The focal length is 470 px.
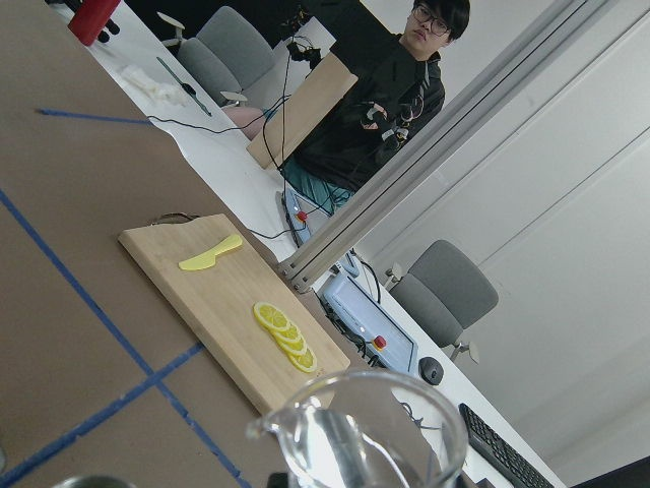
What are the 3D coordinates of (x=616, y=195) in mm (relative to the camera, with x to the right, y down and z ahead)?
(1469, -236, 2368)

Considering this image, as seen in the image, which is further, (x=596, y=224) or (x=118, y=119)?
(x=596, y=224)

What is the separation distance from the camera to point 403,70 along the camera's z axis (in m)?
1.31

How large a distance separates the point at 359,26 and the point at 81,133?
895 mm

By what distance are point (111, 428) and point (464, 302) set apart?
2124mm

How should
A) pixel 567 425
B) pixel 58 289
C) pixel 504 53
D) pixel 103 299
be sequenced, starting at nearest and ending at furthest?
pixel 58 289
pixel 103 299
pixel 504 53
pixel 567 425

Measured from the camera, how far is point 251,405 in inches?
21.85

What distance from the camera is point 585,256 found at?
246.4cm

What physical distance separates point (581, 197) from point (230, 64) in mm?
1962

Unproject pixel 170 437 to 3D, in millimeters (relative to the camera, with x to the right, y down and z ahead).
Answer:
(-149, 186, 447)

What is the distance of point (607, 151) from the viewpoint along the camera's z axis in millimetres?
2341

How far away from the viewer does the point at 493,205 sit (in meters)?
2.54

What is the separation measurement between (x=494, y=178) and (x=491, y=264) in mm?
475

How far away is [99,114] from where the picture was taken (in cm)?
76.7

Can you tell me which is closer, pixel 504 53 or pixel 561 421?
pixel 504 53

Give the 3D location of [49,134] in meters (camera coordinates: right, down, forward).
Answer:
(-0.376, -0.146, 0.636)

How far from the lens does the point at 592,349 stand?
254.0 cm

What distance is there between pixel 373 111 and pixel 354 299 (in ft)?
1.86

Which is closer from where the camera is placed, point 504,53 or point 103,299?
point 103,299

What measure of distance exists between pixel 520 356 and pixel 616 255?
2.429 ft

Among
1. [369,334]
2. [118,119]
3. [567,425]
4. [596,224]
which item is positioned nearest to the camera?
[118,119]

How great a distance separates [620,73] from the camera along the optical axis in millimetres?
2261

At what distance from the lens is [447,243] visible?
2.31 m
